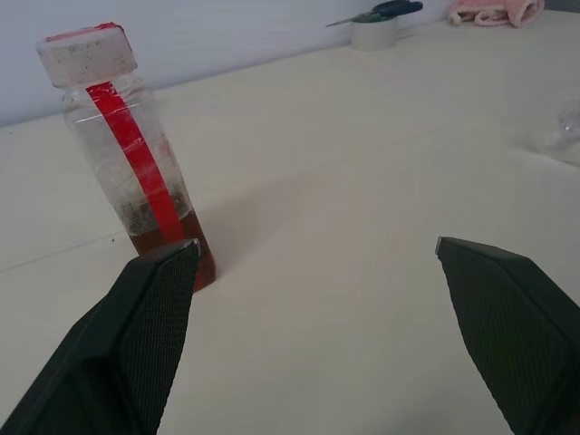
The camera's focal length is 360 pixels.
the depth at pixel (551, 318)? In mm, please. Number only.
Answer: 61
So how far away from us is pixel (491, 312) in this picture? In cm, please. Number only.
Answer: 7.7
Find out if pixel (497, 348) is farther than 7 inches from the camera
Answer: no
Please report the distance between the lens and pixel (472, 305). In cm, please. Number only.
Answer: 8.5
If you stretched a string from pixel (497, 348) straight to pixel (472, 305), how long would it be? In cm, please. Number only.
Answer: 1.2
